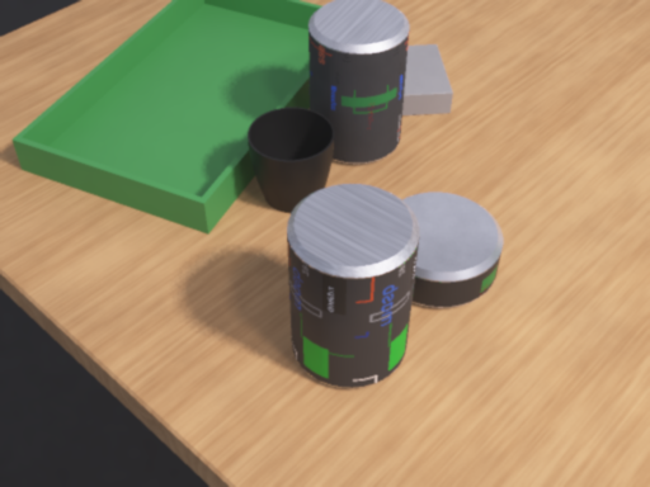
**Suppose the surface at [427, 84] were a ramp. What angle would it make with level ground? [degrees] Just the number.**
0

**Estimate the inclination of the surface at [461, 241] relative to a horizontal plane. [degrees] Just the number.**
0

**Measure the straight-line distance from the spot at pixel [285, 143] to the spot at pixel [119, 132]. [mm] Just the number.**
146

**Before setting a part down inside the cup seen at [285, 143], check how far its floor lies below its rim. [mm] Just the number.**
57

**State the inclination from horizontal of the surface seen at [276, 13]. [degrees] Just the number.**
90

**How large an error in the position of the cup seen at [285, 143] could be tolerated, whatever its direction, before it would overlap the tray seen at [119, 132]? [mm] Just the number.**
7

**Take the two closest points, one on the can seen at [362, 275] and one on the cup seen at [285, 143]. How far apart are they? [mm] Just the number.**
82

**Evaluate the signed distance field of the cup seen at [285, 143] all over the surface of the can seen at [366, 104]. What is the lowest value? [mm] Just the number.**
15

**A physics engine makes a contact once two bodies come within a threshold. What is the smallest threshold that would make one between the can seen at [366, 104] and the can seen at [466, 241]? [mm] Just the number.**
72

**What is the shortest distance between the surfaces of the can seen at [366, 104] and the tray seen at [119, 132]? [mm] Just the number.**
16

